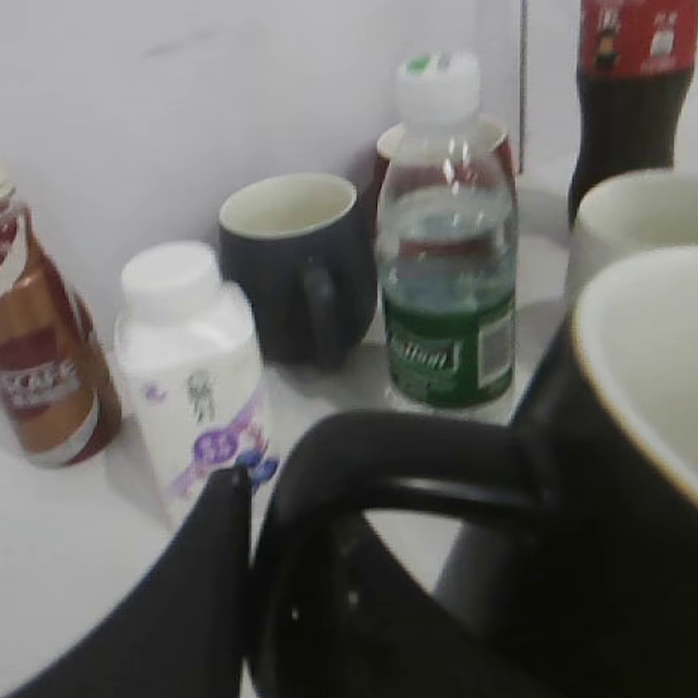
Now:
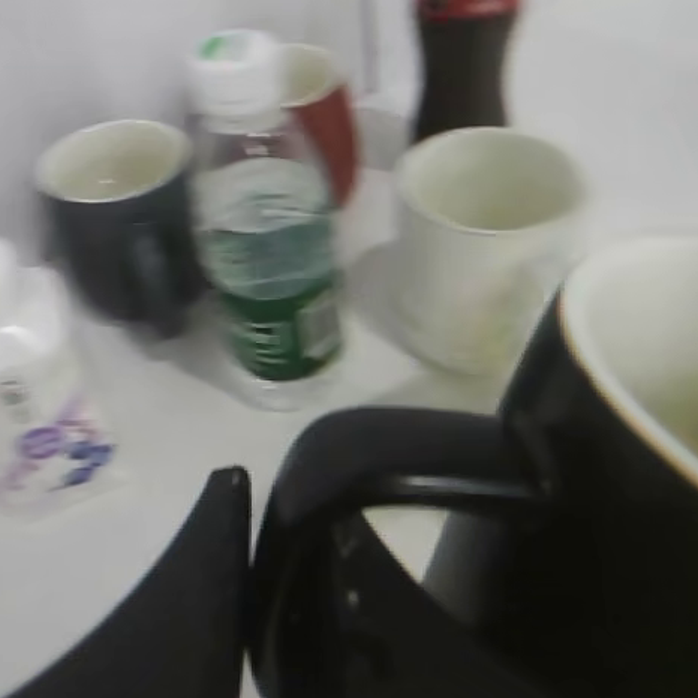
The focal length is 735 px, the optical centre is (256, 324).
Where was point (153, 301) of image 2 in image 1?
[320, 331]
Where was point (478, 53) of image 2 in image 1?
[648, 113]
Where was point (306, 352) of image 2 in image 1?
[481, 379]
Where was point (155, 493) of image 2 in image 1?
hidden
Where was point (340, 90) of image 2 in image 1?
[509, 151]
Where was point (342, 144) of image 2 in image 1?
hidden
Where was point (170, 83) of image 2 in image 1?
[331, 150]
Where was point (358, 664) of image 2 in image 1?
on the gripper
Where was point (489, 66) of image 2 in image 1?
[658, 127]
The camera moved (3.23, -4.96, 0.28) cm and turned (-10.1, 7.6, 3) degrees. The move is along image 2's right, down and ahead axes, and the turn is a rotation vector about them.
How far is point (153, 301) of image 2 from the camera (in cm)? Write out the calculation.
Same point in image 1: (320, 331)
Lens distortion: small
With the camera's turn undone = (320, 331) rotated by (10.1, -7.6, -3) degrees = (219, 199)
Parallax in y = 199 − 301 = -102 px
Pixels from centre = 199 − 324 = -125 px
Depth = (focal length × move down − pixels from centre × move ahead) ÷ parallax = (735 × (-4.96) − (-125) × 0.28) ÷ (-102) = (-3645.6 − (-35)) ÷ (-102) = -3610.6 ÷ (-102) = 35.4 cm
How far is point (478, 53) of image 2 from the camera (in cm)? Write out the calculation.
Same point in image 1: (648, 113)
Lens distortion: small
With the camera's turn undone = (648, 113) rotated by (10.1, -7.6, -3) degrees = (538, -37)
Parallax in y = -37 − 53 = -90 px
Pixels from centre = -37 − 324 = -361 px
Depth = (focal length × move down − pixels from centre × move ahead) ÷ parallax = (735 × (-4.96) − (-361) × 0.28) ÷ (-90) = (-3645.6 − (-101.08)) ÷ (-90) = -3544.52 ÷ (-90) = 39.4 cm
